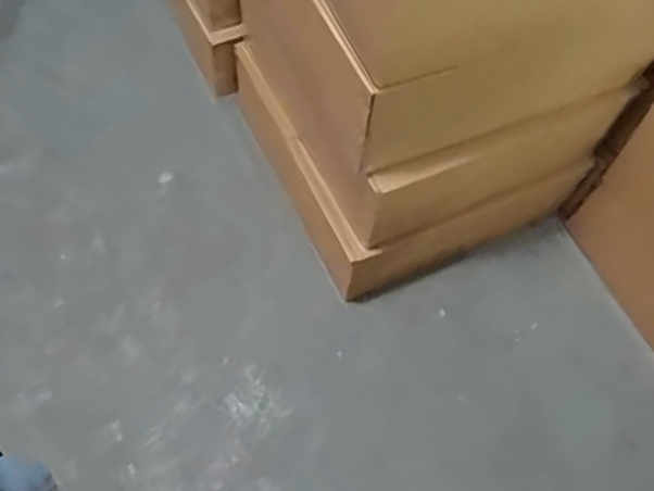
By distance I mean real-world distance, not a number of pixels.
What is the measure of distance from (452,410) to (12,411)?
0.924 m

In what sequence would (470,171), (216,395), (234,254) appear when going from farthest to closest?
1. (234,254)
2. (216,395)
3. (470,171)

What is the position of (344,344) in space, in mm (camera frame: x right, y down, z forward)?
(40, 221, 1425)

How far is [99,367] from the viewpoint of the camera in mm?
1380

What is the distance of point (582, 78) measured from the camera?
1164 millimetres

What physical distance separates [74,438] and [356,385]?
593 millimetres

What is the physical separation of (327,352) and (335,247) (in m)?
0.239

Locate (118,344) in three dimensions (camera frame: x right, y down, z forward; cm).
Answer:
(-45.2, 21.6, 139.0)

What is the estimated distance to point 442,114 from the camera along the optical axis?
42.11 inches

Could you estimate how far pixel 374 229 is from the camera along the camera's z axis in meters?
1.263

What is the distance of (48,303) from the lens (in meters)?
1.457

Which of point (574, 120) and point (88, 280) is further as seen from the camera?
point (88, 280)

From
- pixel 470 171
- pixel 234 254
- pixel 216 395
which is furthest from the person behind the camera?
pixel 234 254

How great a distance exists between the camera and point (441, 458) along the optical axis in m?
1.313

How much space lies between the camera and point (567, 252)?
58.39 inches

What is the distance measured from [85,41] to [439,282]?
3.858 ft

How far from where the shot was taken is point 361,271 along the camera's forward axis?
4.504 feet

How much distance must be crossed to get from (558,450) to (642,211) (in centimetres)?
56.6

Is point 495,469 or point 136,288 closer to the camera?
point 495,469

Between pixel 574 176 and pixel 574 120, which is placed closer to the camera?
pixel 574 120

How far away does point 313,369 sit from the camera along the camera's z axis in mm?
1391

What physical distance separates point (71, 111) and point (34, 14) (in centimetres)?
32.7

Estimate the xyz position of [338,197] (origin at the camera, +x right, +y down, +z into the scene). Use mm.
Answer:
(23, -96, 1274)
